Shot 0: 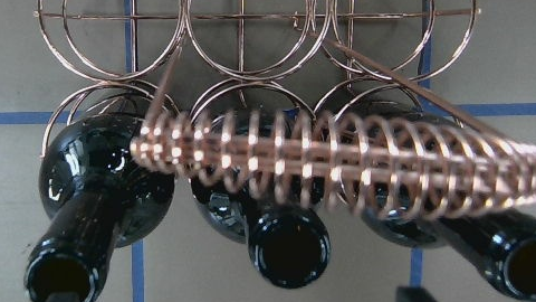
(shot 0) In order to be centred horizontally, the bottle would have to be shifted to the right.
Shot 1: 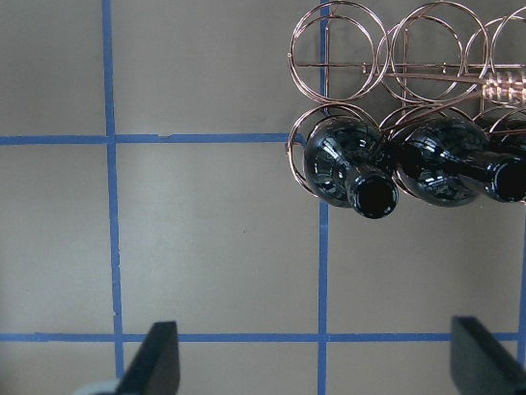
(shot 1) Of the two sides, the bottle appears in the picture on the right.
